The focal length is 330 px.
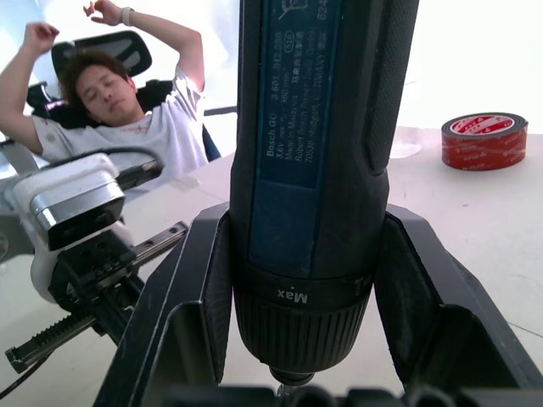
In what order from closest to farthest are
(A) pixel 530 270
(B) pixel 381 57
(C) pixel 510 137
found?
(B) pixel 381 57
(A) pixel 530 270
(C) pixel 510 137

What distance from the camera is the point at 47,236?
0.543ft

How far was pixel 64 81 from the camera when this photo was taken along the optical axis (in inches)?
36.68

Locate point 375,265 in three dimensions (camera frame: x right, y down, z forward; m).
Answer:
(0.026, 0.016, 0.081)

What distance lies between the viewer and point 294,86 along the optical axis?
0.063 metres

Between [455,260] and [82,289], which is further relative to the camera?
[82,289]

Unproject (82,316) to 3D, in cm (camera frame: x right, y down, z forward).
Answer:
(-10.4, 6.5, 18.4)

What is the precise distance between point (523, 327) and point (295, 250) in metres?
0.275

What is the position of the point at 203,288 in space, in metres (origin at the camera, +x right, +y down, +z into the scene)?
(-0.012, 0.016, 0.060)

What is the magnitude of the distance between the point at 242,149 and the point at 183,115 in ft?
3.380

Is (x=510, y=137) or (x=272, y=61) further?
(x=510, y=137)

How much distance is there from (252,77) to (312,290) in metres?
0.048

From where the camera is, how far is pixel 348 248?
73 millimetres

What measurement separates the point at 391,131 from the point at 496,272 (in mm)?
314

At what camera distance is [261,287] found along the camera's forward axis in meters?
0.079

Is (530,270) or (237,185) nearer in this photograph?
(237,185)

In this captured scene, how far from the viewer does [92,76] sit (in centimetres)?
92.4

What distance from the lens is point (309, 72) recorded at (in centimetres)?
6.1

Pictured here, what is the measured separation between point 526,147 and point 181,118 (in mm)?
867

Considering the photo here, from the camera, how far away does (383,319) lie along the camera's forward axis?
0.079 metres

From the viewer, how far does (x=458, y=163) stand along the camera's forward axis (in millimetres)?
488

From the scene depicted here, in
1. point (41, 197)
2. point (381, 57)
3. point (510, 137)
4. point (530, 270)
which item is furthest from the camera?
point (510, 137)

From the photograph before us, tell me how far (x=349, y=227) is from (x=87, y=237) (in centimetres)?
17.8
